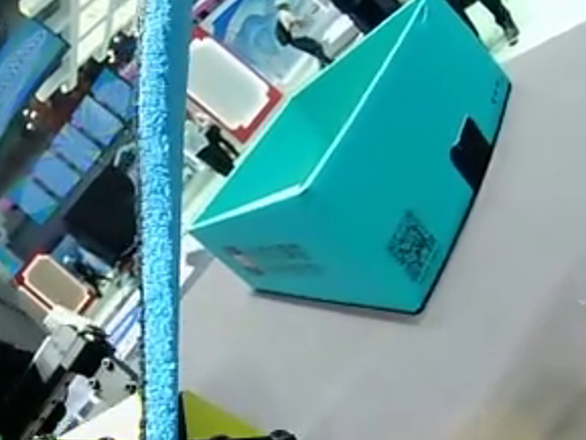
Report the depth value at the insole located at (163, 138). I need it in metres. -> 0.067 m.
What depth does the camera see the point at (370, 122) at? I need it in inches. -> 12.7 in.
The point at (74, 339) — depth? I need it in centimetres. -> 20.6 cm.
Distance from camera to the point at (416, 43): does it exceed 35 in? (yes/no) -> No.
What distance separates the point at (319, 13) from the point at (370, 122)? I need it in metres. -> 7.955 m.
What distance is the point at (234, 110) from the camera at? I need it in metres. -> 7.895 m.
